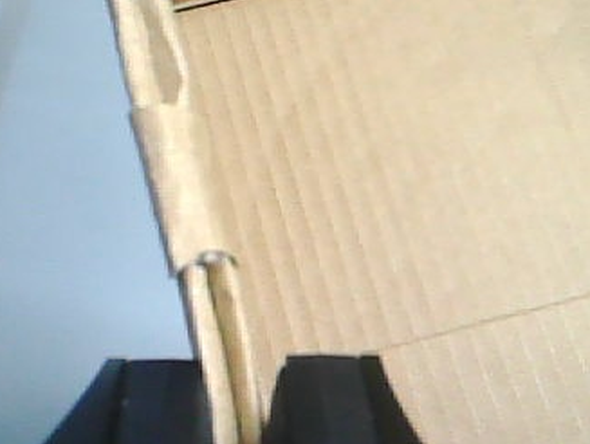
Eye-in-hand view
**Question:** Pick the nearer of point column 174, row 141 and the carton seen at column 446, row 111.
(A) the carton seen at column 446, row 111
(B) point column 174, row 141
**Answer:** (B)

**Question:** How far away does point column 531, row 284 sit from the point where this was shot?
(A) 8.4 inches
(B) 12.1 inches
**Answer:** (B)

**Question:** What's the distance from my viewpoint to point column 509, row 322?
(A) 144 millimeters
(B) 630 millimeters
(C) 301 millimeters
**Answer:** (C)

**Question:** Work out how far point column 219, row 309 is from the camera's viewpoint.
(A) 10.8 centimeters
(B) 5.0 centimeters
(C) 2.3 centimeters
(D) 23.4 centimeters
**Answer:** (A)

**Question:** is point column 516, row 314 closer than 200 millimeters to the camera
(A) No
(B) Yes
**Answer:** (A)

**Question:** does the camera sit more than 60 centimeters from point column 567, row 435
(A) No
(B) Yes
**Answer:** (A)

